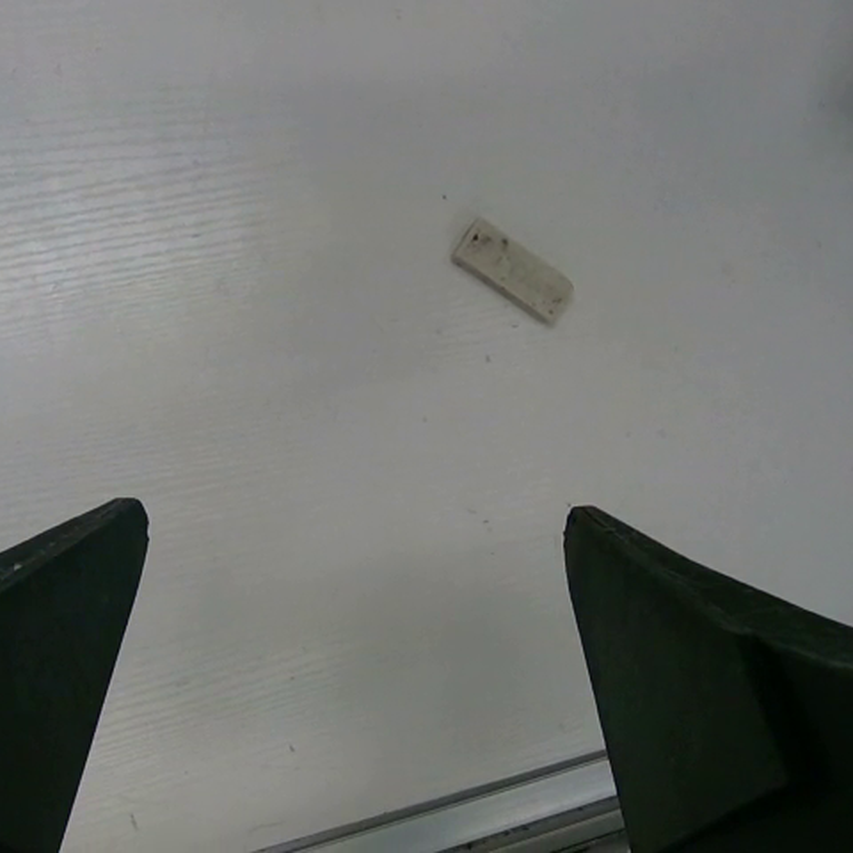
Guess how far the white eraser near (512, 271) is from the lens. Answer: 30.4 cm
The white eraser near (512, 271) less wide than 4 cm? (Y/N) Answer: Y
